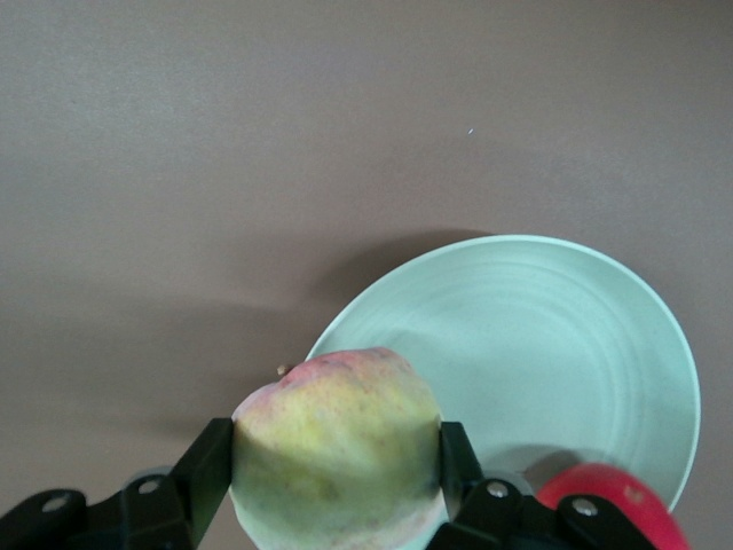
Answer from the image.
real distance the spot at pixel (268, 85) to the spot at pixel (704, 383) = 29.8cm
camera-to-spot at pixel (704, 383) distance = 26.3cm
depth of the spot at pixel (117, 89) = 20.5cm
